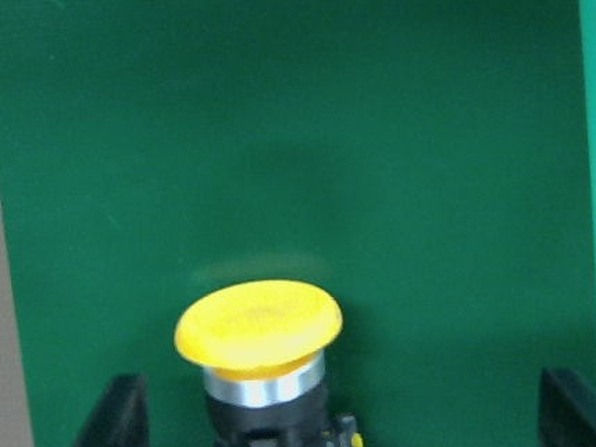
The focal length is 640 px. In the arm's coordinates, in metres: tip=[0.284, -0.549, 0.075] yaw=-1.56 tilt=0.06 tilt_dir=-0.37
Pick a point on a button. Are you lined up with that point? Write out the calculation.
Button: pixel (259, 325)
Going straight down, the gripper lands at: (339, 384)
Error right in the picture ≈ -0.020 m
Error up in the picture ≈ 0.021 m
Picture right, in the arm's axes = (cos(yaw), sin(yaw)) = (cos(-1.56), sin(-1.56)) = (0.011, -1.000)
Picture up, in the arm's axes = (-sin(yaw), cos(yaw)) = (1.000, 0.011)
Move = error right × picture right + error up × picture up = -0.020 × (0.011, -1.000) + 0.021 × (1.000, 0.011) = (0.021, 0.020) m
Target = tip + move = (0.284, -0.549) + (0.021, 0.020) = (0.305, -0.529) m
Length of the move = √(0.021² + 0.020²) = 0.029 m
Lined up (within 0.02 m)? 0.029 ≥ 0.02, so no
